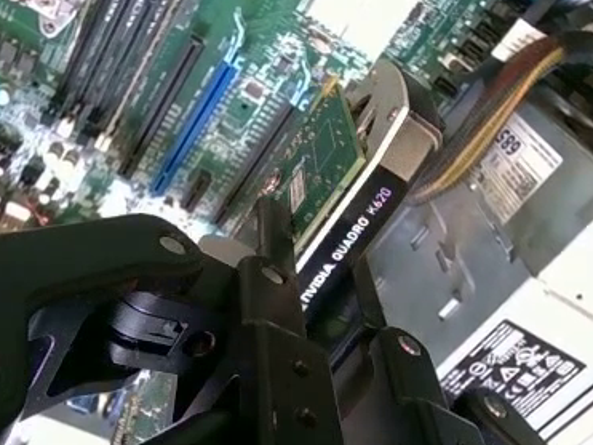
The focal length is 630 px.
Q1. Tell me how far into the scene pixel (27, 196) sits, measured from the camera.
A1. 14.5 in

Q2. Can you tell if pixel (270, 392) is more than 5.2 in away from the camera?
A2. no

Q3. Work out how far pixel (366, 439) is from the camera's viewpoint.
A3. 4.1 in

